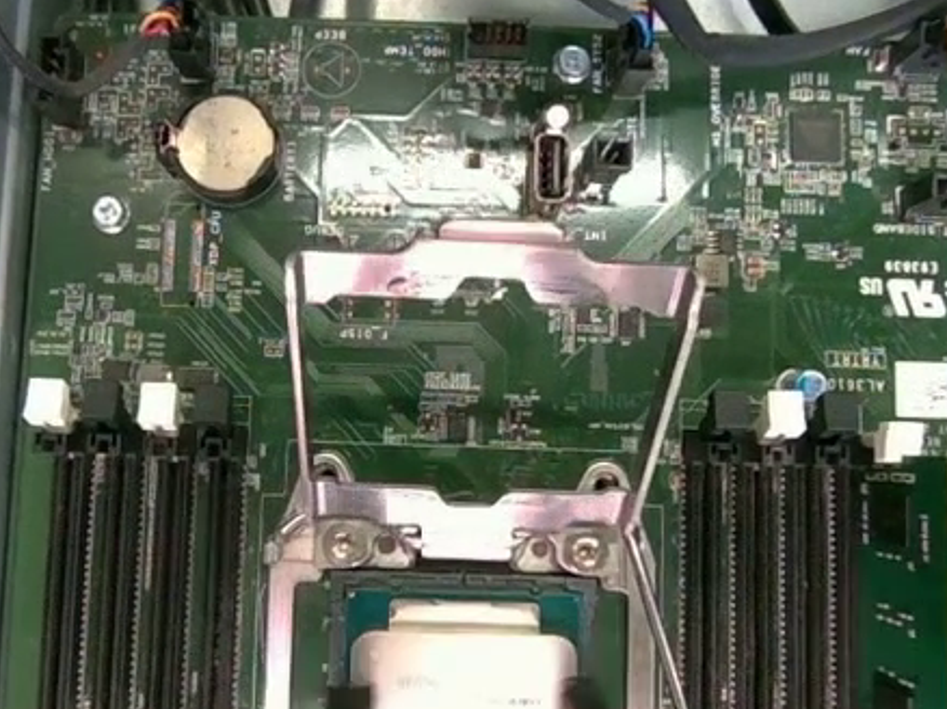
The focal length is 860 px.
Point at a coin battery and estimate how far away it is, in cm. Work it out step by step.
Pixel: (230, 145)
Edges: (191, 103), (256, 200)
Span in pixels = √((256 − 191)² + (200 − 103)²) = 117 px
Real span ≈ 2.3 cm
Distance from the camera = focal length × real span / span in pixels = 860 × 2.3 / 117 = 16.9 cm
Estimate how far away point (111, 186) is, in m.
0.177
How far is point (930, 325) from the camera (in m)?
0.176
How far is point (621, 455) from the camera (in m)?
0.172
